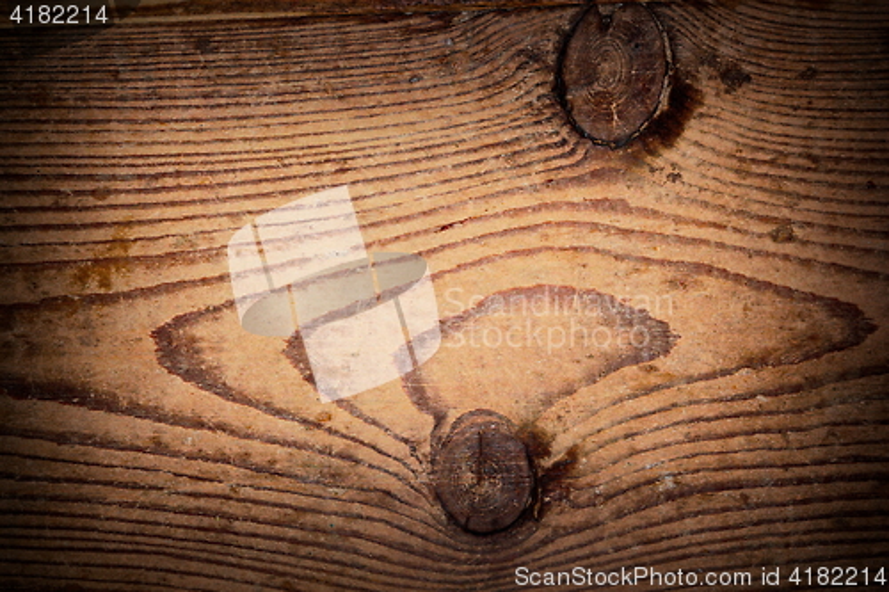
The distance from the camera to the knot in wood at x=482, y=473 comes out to 14.3 centimeters.
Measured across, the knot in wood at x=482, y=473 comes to 2.2 centimeters.
